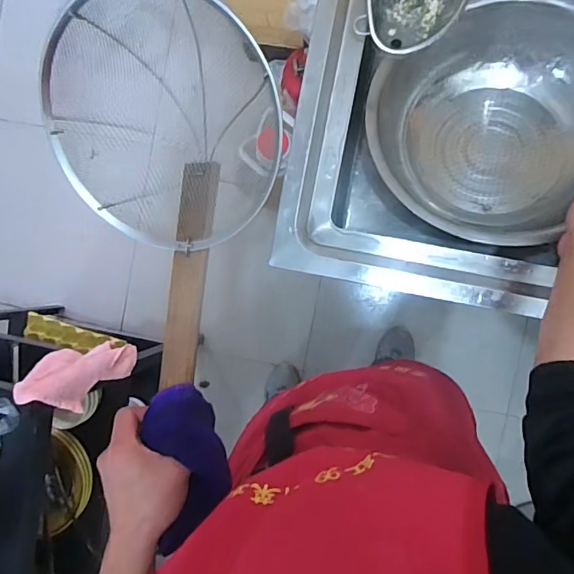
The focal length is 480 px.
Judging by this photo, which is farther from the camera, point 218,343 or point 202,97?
point 218,343

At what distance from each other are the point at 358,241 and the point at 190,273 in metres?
0.255

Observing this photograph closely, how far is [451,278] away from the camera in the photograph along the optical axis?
2.114 feet

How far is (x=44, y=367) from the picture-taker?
771 mm

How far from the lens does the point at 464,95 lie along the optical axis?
77.8cm

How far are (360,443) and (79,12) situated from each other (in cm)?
49.6

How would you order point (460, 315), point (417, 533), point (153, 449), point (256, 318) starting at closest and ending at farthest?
point (417, 533), point (153, 449), point (460, 315), point (256, 318)

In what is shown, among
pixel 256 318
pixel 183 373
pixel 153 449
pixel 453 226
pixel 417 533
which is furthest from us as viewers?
pixel 256 318

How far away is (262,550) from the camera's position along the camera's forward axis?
1.016ft

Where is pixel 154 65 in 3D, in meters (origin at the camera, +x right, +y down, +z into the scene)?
(-0.136, -0.227, 0.492)

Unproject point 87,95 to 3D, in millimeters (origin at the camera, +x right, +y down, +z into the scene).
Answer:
(-205, -197, 492)

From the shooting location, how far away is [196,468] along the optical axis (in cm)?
45.7

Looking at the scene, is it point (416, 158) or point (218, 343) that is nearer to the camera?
point (416, 158)

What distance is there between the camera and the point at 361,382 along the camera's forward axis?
2.182 ft

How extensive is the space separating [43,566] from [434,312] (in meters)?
1.022

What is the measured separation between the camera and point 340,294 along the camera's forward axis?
1.350 meters

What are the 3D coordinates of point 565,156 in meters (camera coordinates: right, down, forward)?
(0.425, -0.198, 0.728)

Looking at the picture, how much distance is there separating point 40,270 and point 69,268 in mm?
88

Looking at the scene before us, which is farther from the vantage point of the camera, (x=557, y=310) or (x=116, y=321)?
(x=116, y=321)

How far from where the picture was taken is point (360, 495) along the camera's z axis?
0.356 meters

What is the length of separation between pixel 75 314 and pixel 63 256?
0.190 meters

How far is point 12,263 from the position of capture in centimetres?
148.9

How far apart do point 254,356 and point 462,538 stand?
111.1 centimetres
